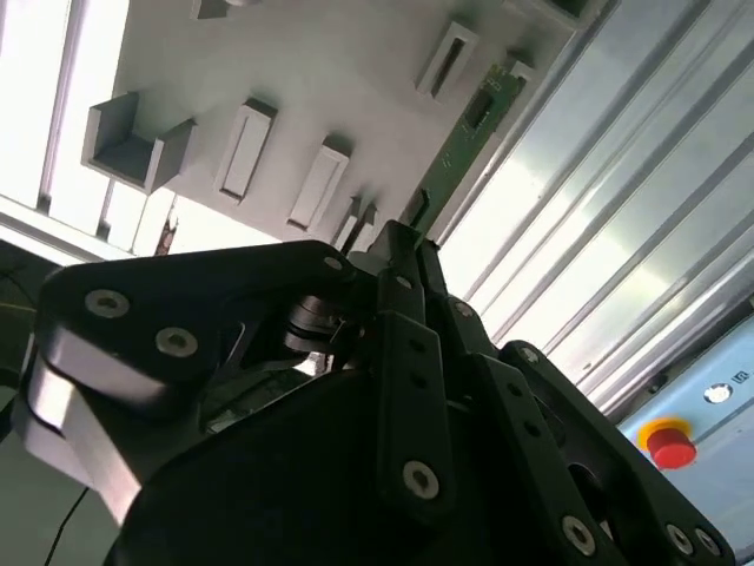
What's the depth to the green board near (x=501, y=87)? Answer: 15.7 centimetres.
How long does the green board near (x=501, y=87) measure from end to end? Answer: 6.1 centimetres.
